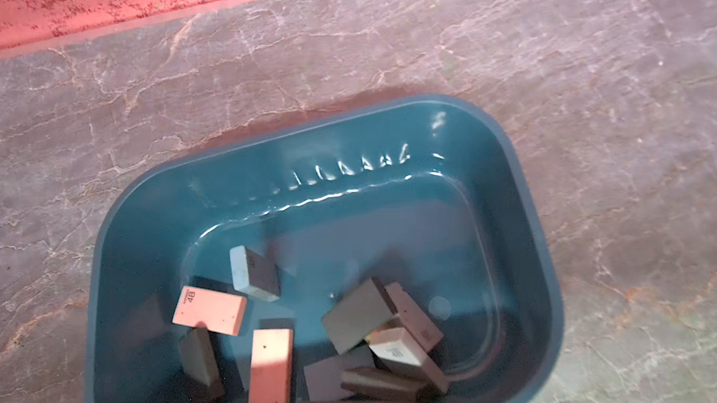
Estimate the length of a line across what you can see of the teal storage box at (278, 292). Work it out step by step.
True size: about 24.5 cm
Opposite edges: (87, 329), (546, 242)
Size in pixels = sqrt((546 - 87)^2 + (329 - 242)^2) = 467 px
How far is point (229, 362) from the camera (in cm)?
24.3
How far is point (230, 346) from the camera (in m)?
0.246
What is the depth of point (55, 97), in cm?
34.5
